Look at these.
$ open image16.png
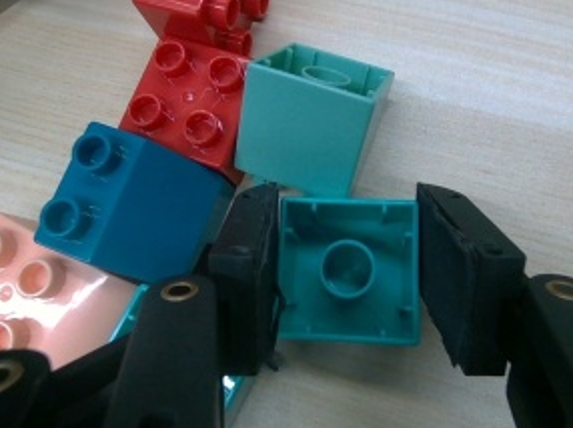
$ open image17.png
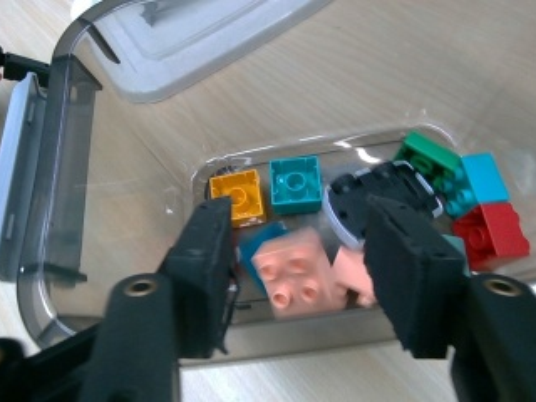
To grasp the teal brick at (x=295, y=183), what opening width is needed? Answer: 32 millimetres
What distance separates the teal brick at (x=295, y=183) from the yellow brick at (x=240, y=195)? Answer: 37 millimetres
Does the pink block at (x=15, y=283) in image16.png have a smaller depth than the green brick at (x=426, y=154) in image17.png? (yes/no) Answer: yes
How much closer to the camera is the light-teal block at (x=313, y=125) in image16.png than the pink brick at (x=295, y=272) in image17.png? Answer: 95 millimetres
